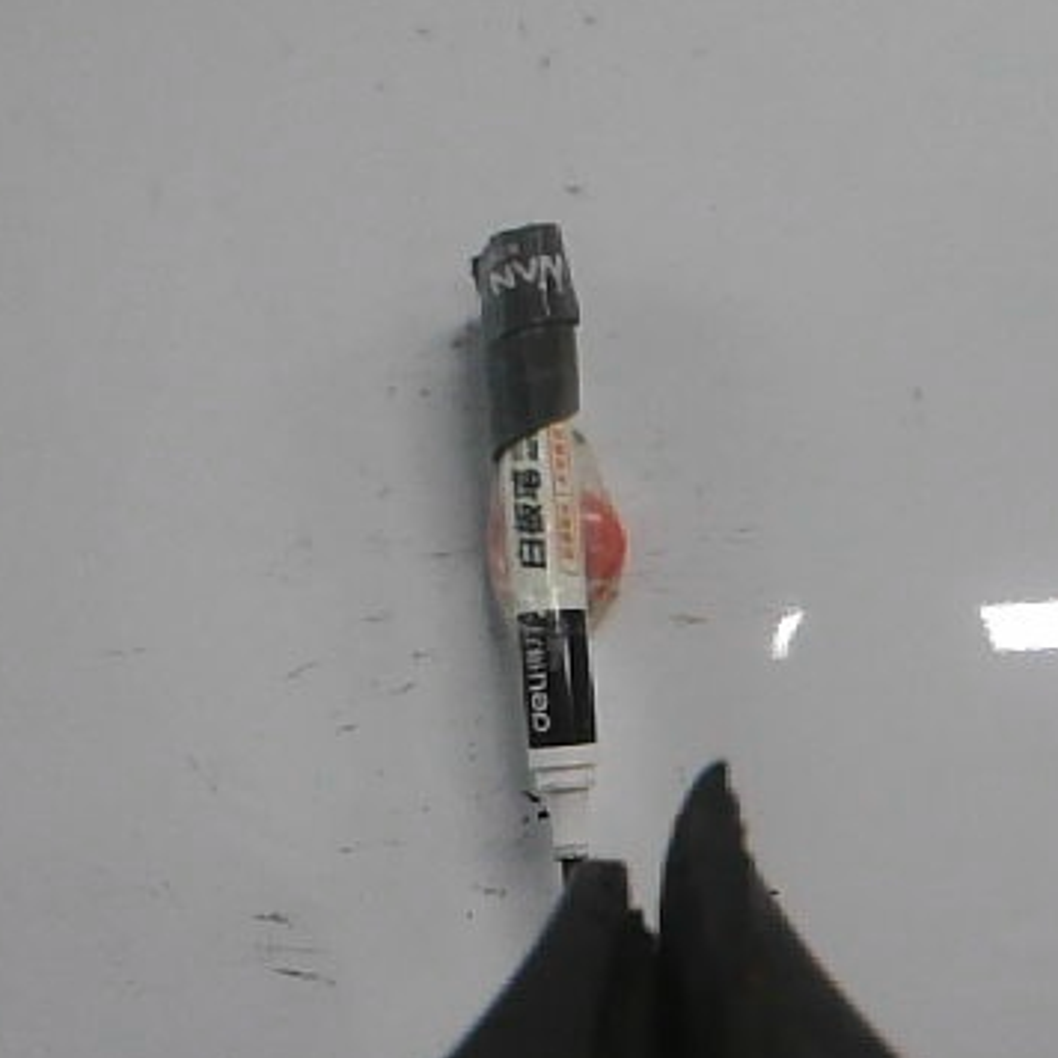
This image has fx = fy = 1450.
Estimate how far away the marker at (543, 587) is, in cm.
30.1
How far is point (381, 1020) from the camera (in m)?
0.313
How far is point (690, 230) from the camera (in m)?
0.322
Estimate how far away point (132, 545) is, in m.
0.314
